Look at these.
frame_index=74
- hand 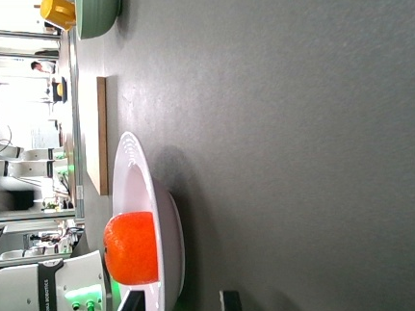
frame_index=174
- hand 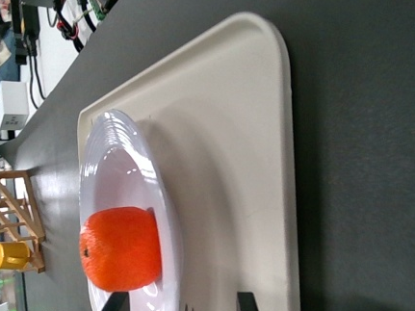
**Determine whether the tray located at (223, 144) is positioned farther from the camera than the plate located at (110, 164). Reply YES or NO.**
NO

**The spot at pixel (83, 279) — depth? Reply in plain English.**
The distance from the camera to the spot at pixel (83, 279) is 54.6 centimeters.

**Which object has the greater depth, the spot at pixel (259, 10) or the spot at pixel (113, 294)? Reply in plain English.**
Of the spot at pixel (259, 10) and the spot at pixel (113, 294), the more distant from the viewpoint is the spot at pixel (259, 10).

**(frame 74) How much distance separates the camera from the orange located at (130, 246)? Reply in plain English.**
The orange located at (130, 246) is at a depth of 29.9 centimeters.

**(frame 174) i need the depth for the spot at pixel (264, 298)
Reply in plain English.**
The estimated depth of the spot at pixel (264, 298) from the camera is 19.4 centimeters.

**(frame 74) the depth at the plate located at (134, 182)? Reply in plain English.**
The range from the camera to the plate located at (134, 182) is 38.2 centimeters.

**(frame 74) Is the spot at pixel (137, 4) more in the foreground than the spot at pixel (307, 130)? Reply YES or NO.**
NO

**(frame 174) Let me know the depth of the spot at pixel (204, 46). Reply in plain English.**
The range from the camera to the spot at pixel (204, 46) is 23.2 centimeters.

